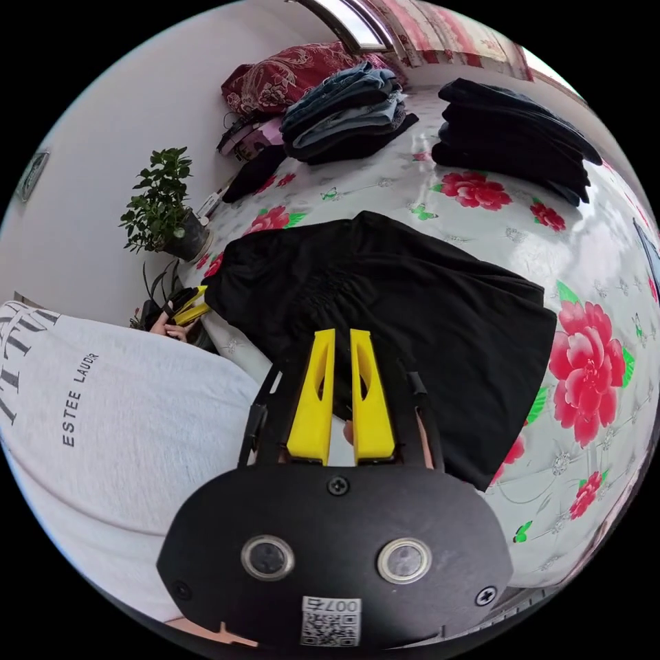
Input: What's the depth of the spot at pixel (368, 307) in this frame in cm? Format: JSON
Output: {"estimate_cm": 29}
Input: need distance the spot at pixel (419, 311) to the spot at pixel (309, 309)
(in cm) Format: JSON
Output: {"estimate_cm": 18}
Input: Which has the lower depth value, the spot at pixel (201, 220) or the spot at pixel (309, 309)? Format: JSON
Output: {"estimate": "spot at pixel (309, 309)"}
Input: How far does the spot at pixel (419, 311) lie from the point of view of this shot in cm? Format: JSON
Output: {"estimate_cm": 26}
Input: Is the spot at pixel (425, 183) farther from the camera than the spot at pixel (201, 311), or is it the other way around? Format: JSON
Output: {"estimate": "spot at pixel (201, 311)"}
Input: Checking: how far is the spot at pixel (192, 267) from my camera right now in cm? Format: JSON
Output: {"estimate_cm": 80}
